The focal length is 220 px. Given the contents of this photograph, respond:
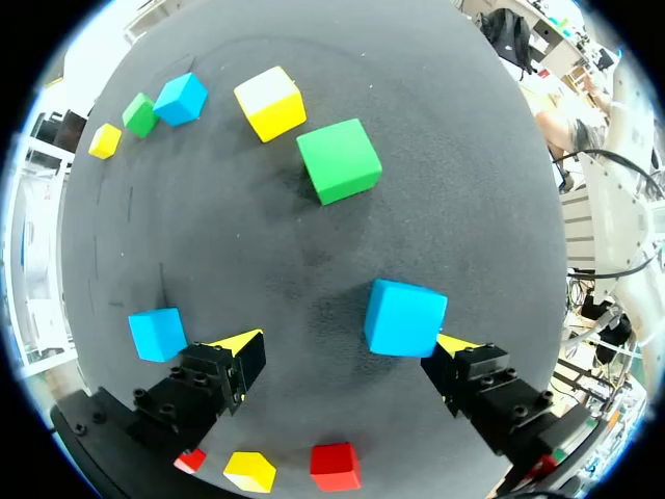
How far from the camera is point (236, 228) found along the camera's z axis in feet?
0.385

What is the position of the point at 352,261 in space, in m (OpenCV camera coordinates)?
(0.006, 0.004, 0.118)

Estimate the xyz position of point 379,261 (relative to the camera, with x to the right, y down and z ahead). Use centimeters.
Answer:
(2.0, 0.4, 11.8)

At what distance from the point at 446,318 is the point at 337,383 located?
0.077 meters

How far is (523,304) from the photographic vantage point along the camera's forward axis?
11.8 centimetres

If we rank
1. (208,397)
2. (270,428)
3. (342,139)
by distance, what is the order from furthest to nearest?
1. (270,428)
2. (342,139)
3. (208,397)

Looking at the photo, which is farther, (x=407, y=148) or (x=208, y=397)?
(x=407, y=148)

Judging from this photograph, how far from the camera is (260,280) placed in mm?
117

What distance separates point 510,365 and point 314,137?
20.4 cm

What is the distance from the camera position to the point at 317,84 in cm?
11.9

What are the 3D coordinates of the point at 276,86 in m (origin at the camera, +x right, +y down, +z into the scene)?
(-0.035, -0.089, 0.088)

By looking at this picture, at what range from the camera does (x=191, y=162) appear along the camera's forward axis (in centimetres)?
11.8

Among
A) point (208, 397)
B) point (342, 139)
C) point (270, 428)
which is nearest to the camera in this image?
point (208, 397)

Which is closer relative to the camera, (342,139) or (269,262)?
(342,139)

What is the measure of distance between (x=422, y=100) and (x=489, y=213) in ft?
0.301

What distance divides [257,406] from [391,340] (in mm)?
109

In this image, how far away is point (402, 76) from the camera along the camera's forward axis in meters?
0.120

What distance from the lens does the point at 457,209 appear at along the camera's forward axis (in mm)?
119

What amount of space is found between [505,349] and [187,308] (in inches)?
8.95

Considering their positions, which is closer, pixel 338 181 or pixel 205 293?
pixel 338 181

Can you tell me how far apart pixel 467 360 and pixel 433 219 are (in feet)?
0.266

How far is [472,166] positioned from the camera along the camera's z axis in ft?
0.391

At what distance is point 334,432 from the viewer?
116 mm
